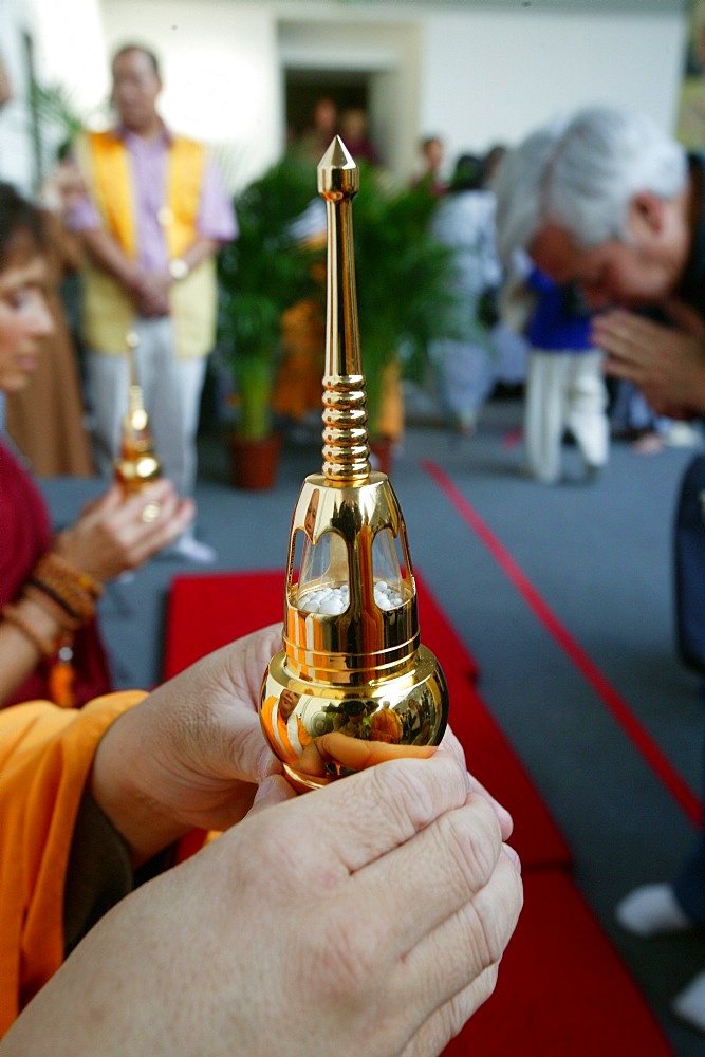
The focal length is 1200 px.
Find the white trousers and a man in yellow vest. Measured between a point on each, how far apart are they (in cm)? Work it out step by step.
White trousers: at (159, 396), depth ≈ 381.6 cm
Man in yellow vest: at (150, 273), depth ≈ 439.3 cm
Gap across the image ≈ 52.9 cm
Depth gap = 439.3 - 381.6 = 57.7 cm
Distance = sqrt(gap across the image^2 + depth gap^2) = sqrt(52.9^2 + 57.7^2) = 78.3 cm
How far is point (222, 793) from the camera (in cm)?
142.9
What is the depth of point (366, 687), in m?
1.239
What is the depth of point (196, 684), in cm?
139.5
